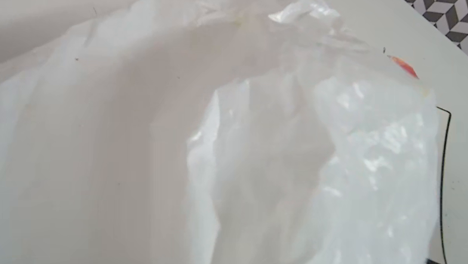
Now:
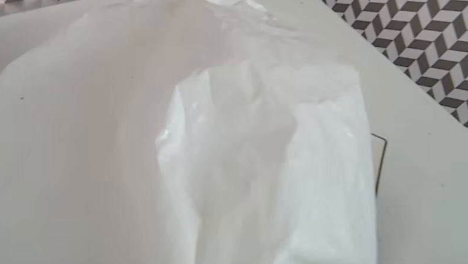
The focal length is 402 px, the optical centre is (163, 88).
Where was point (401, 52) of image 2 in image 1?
[453, 27]
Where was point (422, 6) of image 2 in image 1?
out of view
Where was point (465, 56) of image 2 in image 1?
out of view
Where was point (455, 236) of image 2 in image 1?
out of view
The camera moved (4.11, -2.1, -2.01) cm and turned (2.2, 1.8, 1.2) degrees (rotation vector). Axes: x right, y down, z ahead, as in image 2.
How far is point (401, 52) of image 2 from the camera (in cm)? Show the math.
Match in image 1: (453, 27)
Lens distortion: small
Without the rotation = (453, 27) rotated by (-2.2, -1.8, -1.2) degrees = (432, 38)
Shift in x = 432 - 401 = 31 px
Pixels from centre = 432 - 163 = 269 px
Depth = (focal length * move right - pixels from centre * move ahead) / shift = (402 * 4.11 - 269 * (-2.01)) / 31 = (1652.22 - (-540.69)) / 31 = 2192.91 / 31 = 70.7 cm
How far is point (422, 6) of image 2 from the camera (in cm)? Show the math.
Match in image 1: out of view, so can't triangulate
Depth by eye: about 67.2 cm
